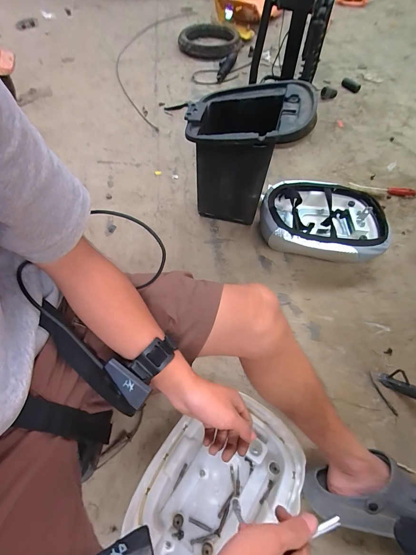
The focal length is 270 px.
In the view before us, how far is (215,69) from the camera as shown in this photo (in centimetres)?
125.1

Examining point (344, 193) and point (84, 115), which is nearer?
point (344, 193)

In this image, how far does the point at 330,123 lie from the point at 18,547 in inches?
56.67

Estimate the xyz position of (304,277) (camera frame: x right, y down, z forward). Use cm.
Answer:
(28.5, 0.0, 79.6)

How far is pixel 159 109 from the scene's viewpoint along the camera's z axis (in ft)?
3.795

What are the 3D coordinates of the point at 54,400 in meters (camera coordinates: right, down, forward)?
(-0.196, 0.157, 0.344)

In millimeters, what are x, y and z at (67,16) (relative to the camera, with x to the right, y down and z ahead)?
(-822, -1530, 1584)

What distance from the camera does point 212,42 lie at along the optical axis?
1.244 meters

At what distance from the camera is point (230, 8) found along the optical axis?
133.8 centimetres

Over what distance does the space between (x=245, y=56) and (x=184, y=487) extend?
1.637 meters

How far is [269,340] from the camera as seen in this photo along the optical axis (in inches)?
16.37

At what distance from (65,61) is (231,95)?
47.17 inches

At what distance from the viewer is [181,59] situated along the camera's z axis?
1.351 meters

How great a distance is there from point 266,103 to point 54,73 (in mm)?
1231

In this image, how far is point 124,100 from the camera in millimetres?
1212

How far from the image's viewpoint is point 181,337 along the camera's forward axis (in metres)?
0.404

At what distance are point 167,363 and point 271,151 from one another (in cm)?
51.2

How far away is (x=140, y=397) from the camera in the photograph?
0.339 m

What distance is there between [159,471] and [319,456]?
1.091ft

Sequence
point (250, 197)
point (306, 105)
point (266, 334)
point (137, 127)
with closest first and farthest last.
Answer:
point (266, 334)
point (306, 105)
point (250, 197)
point (137, 127)

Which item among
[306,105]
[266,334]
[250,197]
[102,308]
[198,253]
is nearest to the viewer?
[102,308]

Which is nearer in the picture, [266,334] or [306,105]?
[266,334]

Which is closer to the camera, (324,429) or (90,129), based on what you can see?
(324,429)
